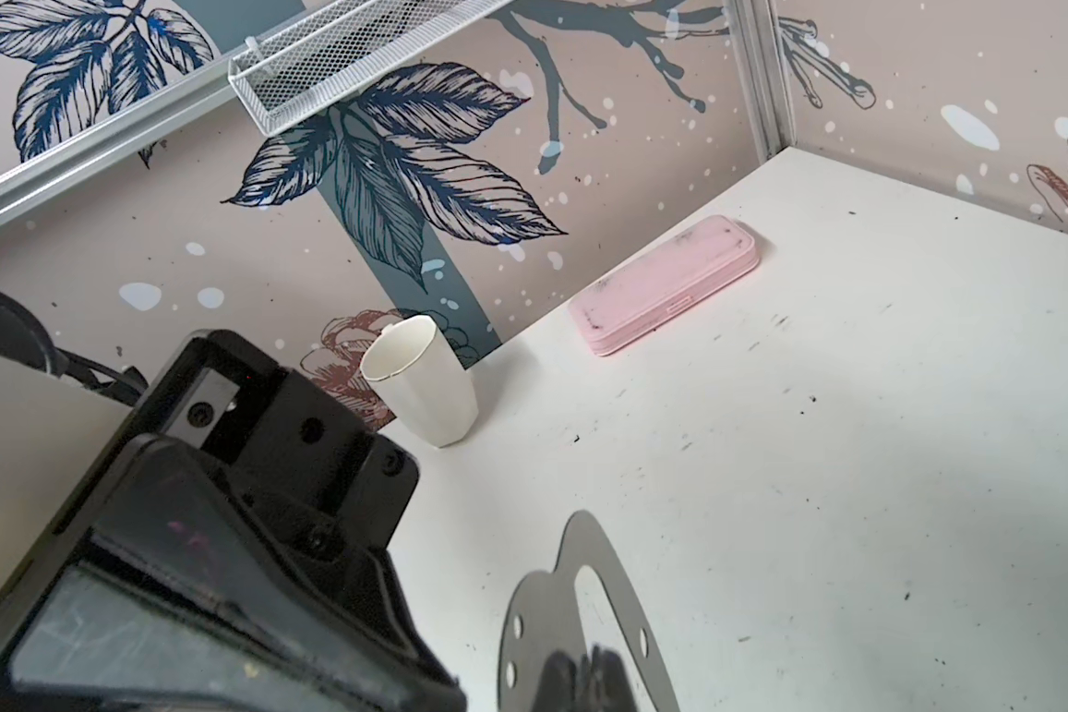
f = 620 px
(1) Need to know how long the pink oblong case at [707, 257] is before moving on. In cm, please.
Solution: about 20.1 centimeters
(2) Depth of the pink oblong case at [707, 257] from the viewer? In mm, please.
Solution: about 662 millimeters
